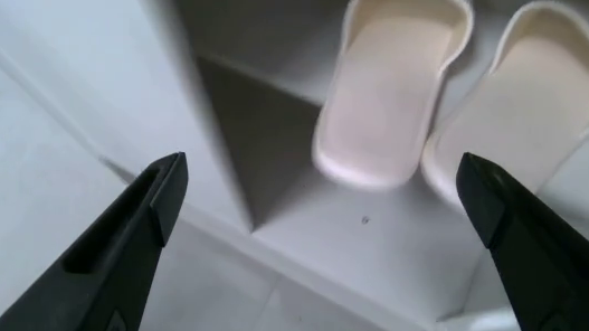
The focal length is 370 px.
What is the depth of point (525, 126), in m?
0.259
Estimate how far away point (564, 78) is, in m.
0.275
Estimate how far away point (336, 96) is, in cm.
27.6
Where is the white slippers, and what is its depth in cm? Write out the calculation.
Pixel: (398, 77)
Edge pixels: (336, 65), (437, 98)
Span in the image = √((437 − 336)² + (98 − 65)²) = 106 px
Physical span ≈ 8.1 cm
Distance = focal length × physical span / span in the image = 370 × 8.1 / 106 = 28.3 cm
